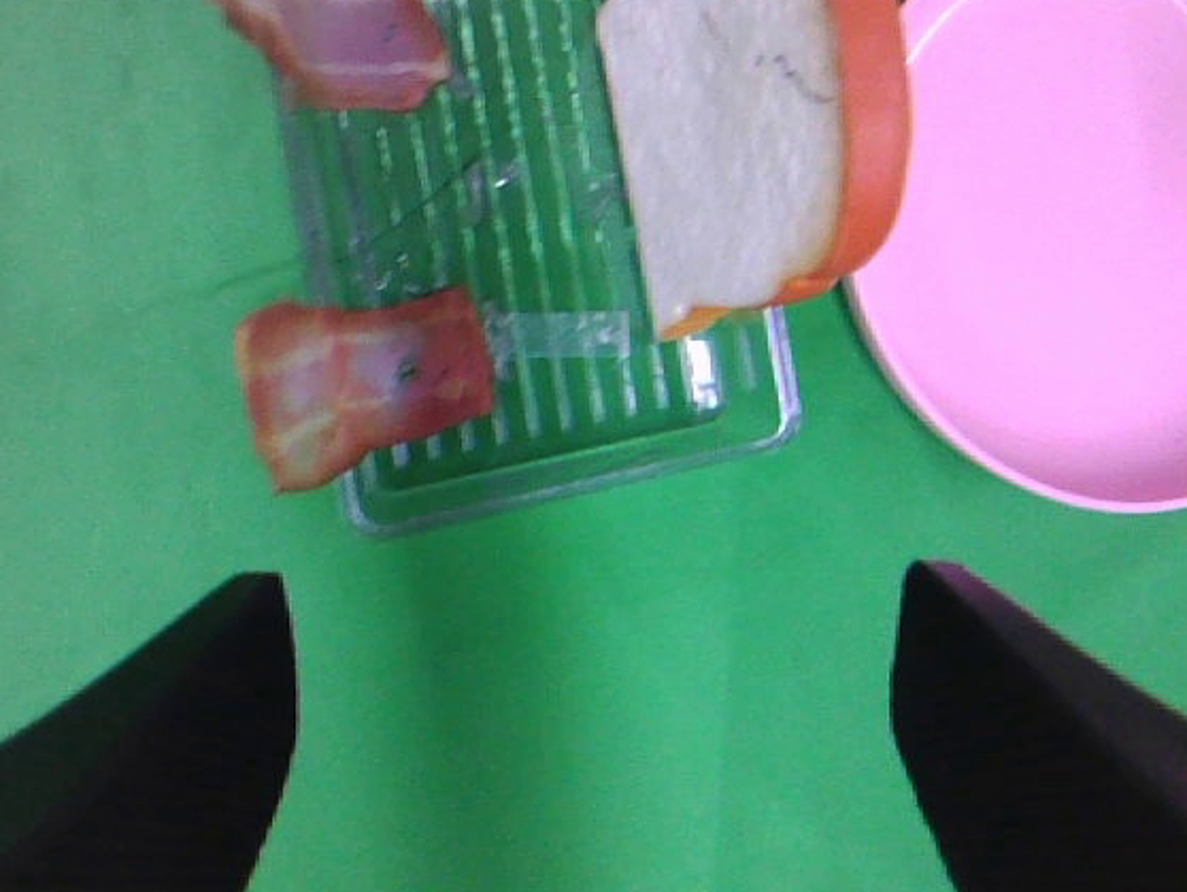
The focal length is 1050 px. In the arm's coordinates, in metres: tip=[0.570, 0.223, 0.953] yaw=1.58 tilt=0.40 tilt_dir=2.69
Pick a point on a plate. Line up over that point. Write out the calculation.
Plate: at (1066, 301)
Going straight down, the gripper lands at: (449, 454)
Offset right in the picture ≈ 0.218 m
Offset up in the picture ≈ 0.056 m
Picture right, in the arm's axes = (cos(yaw), sin(yaw)) = (cos(1.58), sin(1.58)) = (-0.009, 1.000)
Picture up, in the arm's axes = (-sin(yaw), cos(yaw)) = (-1.000, -0.009)
Move = offset right * picture right + offset up * picture up = 0.218 * (-0.009, 1.000) + 0.056 * (-1.000, -0.009) = (-0.058, 0.217) m
Goal = tip + move = (0.570, 0.223) + (-0.058, 0.217) = (0.512, 0.440) m
Length of the move = sqrt((-0.058)^2 + 0.217^2) = 0.225 m
Lined up to begin with (within 0.02 m)? 0.225 >= 0.02, so no
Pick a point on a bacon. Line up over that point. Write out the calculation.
Bacon: at (347, 28)
Going straight down, the gripper lands at: (449, 454)
Offset right in the picture ≈ -0.034 m
Offset up in the picture ≈ 0.134 m
Picture right, in the arm's axes = (cos(yaw), sin(yaw)) = (cos(1.58), sin(1.58)) = (-0.009, 1.000)
Picture up, in the arm's axes = (-sin(yaw), cos(yaw)) = (-1.000, -0.009)
Move = offset right * picture right + offset up * picture up = -0.034 * (-0.009, 1.000) + 0.134 * (-1.000, -0.009) = (-0.134, -0.035) m
Goal = tip + move = (0.570, 0.223) + (-0.134, -0.035) = (0.436, 0.188) m
Length of the move = sqrt((-0.134)^2 + (-0.035)^2) = 0.138 m
Lined up to begin with (within 0.02 m)? 0.138 >= 0.02, so no
